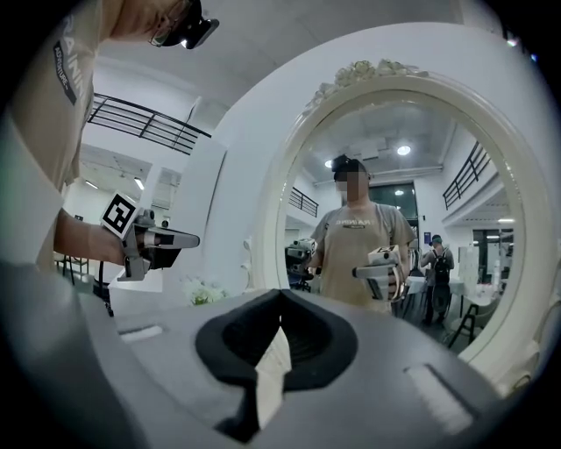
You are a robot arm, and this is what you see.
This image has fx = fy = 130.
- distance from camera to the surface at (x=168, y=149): 2.286 metres
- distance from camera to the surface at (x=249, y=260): 0.328 metres
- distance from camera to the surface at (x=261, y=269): 0.285 metres
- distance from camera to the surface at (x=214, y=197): 0.890 metres
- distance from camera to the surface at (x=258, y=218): 0.316 metres
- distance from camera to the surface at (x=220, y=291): 0.375 metres
